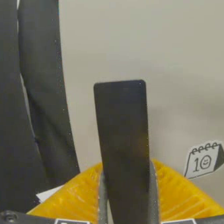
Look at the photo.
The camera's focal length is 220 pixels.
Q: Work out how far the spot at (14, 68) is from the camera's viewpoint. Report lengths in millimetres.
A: 805 millimetres
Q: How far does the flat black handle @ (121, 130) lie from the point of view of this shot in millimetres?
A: 128 millimetres
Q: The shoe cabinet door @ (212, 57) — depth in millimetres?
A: 147 millimetres
